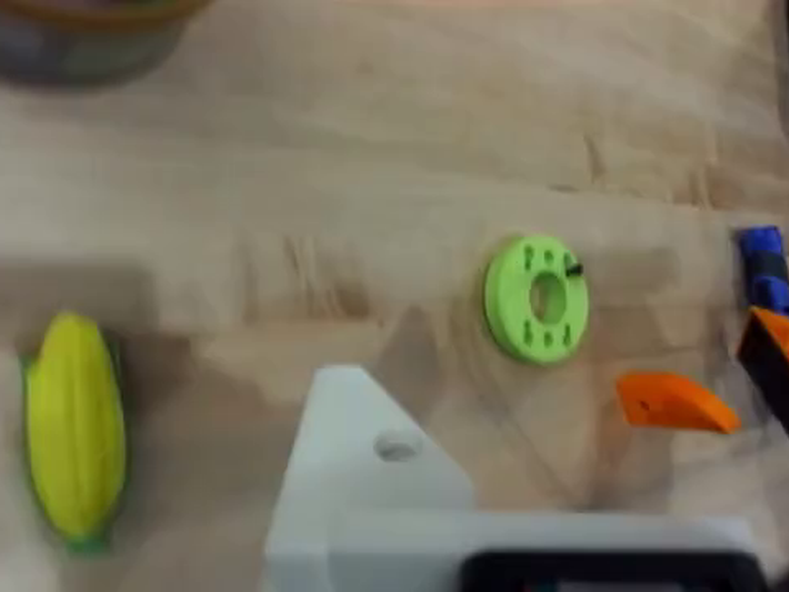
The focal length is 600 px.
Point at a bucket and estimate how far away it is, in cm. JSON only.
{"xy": [51, 33], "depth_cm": 20.2}
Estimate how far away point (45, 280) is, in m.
0.258
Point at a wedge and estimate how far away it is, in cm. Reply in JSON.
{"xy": [676, 403], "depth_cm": 45.6}
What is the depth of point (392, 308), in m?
0.365
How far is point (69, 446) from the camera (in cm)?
23.5
